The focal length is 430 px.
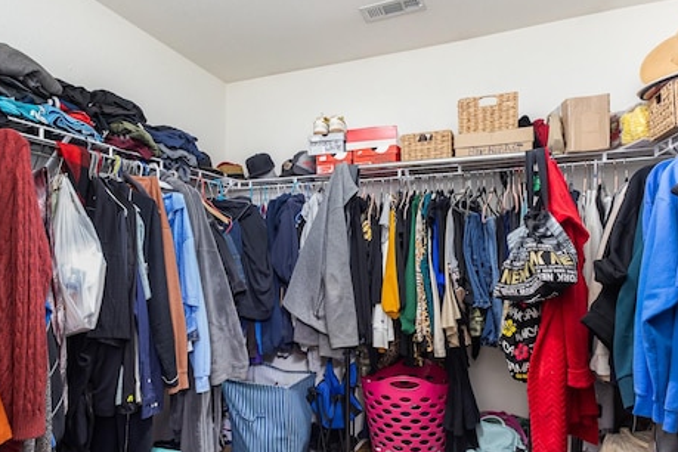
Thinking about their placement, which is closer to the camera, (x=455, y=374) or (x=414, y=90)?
(x=455, y=374)

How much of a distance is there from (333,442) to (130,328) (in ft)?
5.24

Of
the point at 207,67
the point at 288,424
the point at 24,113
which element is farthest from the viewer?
the point at 207,67

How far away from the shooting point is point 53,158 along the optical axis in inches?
64.4

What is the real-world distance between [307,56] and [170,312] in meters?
2.08

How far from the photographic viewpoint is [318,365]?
251 cm

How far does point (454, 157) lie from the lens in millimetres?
2445

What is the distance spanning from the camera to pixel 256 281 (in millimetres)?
2397

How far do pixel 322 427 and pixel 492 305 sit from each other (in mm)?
1170

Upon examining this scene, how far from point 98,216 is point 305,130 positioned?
6.27 ft

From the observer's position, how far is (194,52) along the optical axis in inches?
115

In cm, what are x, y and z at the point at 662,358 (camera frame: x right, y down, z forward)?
(93, 39, 135)

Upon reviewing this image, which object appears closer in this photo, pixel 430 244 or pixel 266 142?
pixel 430 244

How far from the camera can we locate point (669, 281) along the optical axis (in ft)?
4.42

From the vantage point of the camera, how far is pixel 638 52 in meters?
2.60

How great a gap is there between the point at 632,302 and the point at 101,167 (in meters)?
2.16

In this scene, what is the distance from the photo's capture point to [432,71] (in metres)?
2.96

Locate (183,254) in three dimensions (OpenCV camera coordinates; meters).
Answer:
(-0.72, 0.13, 1.93)

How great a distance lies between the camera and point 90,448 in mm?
1597

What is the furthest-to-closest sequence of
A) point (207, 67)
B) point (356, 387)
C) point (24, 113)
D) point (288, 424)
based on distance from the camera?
point (207, 67) > point (356, 387) > point (288, 424) > point (24, 113)

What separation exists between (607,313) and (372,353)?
125 centimetres

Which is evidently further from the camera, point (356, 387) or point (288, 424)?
point (356, 387)

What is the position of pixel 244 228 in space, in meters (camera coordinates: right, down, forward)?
(-0.56, 0.02, 2.48)
